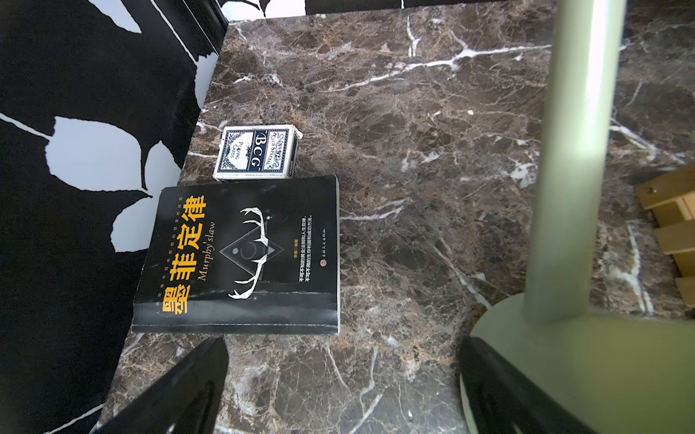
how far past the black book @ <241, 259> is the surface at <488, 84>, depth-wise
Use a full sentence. Subtracting the depth of the black book @ <241, 259> from that of the surface at <488, 84> gives 41 millimetres.
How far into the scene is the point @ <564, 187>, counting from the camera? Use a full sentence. The camera is separated from the point @ <564, 187> by 128 millimetres.
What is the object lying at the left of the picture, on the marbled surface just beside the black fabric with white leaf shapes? A book with a black cover
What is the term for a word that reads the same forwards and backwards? A palindrome
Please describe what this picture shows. The picture shows a black book and a small card box on a dark marbled surface, with a pale green object on the right, black and white leaf-patterned material on the left, and dark gripper tips at the bottom edge.
